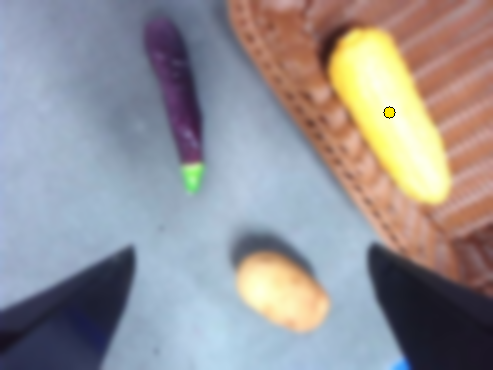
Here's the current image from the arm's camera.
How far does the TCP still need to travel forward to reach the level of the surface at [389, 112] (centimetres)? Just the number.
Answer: 14.7
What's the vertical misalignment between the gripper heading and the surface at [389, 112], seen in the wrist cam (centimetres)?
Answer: 3.2 up
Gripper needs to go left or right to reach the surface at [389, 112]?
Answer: right
